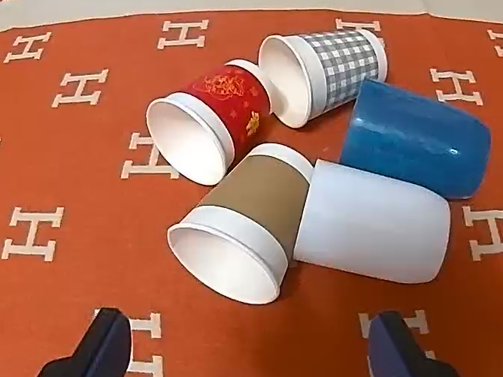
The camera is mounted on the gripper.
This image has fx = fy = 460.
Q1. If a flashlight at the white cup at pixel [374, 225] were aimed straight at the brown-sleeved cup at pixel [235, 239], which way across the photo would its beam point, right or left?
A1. Left.

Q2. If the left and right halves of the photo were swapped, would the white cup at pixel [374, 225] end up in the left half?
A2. Yes.

